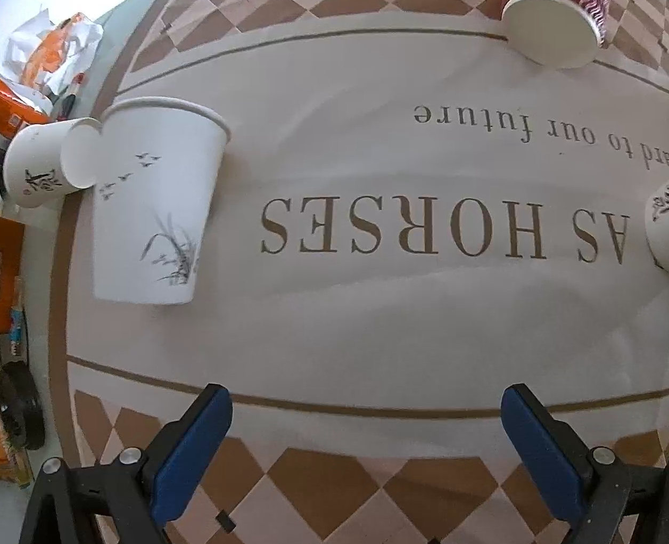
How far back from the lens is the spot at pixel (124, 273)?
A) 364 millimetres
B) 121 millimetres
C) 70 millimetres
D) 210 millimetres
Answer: B
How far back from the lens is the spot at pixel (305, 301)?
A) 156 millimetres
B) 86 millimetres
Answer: A
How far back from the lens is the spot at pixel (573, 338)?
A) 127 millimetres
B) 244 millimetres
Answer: A
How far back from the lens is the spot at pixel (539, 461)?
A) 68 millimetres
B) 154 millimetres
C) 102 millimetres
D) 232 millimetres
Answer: A
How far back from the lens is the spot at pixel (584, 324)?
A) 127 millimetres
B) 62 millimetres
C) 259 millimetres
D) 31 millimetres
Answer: A
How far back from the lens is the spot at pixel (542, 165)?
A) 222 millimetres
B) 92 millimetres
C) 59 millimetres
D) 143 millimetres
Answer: D
